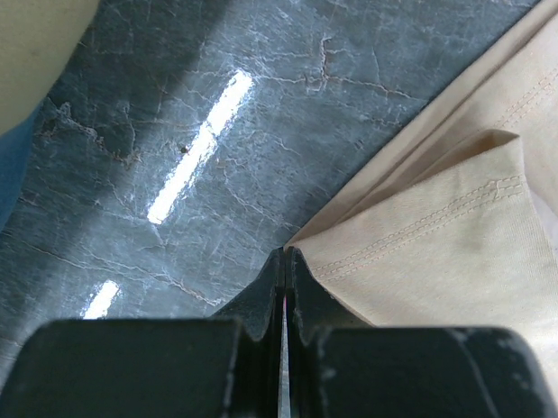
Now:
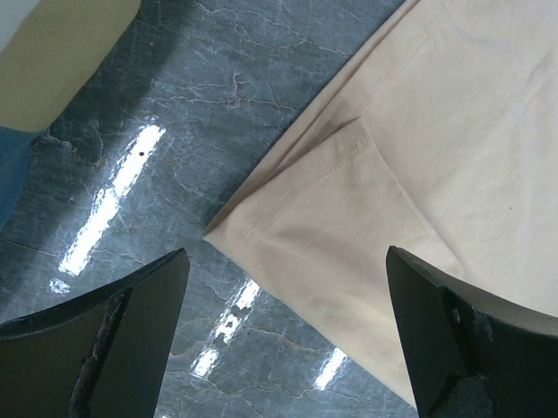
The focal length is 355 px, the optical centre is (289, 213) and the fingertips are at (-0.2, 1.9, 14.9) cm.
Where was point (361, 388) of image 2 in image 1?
out of view
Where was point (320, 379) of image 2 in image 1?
out of view
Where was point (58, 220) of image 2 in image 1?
[82, 225]
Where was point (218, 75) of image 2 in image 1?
[298, 38]
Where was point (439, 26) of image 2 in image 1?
out of view
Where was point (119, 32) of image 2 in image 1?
out of view
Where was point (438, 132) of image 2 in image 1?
out of view
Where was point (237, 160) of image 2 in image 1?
[314, 168]
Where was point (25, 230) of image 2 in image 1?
[47, 234]
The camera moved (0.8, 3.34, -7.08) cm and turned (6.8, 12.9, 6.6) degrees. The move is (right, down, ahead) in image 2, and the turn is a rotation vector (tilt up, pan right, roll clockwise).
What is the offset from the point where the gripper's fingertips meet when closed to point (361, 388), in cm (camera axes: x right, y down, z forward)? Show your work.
In image 1: out of view, so can't triangulate
Depth by eye ~ 28.8 cm
Right of the camera ~ 5.9 cm
Down from the camera ~ 14.4 cm
From the fingertips = (right, down, depth) - fingertips = (5.9, 14.4, 28.8) - (-0.2, 1.9, 14.9) = (6.1, 12.5, 13.9) cm
Is that point where the fingertips would close? no
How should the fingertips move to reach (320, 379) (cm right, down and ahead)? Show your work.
In image 1: out of view, so can't triangulate
Depth by eye ~ 27.7 cm
Right of the camera = (x - centre x) * depth / focal length = (320 - 289) * 27.7 / 355 = 2.4 cm
Down from the camera = (y - centre y) * depth / focal length = (379 - 213) * 27.7 / 355 = 13.0 cm
From the fingertips = (right, down, depth) - fingertips = (2.4, 13.0, 27.7) - (-0.2, 1.9, 14.9) = (2.6, 11.1, 12.8) cm
Is that point where the fingertips would close? no
